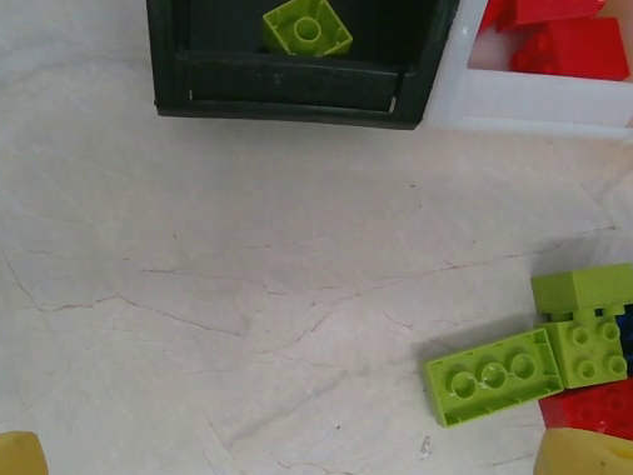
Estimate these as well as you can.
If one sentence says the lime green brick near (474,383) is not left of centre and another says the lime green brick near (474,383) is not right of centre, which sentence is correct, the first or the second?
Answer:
The first
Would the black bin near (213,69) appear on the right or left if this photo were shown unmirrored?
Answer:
Left
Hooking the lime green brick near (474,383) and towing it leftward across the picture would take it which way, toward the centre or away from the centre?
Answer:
Toward the centre
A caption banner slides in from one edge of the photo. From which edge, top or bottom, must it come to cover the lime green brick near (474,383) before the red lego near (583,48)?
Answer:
Bottom
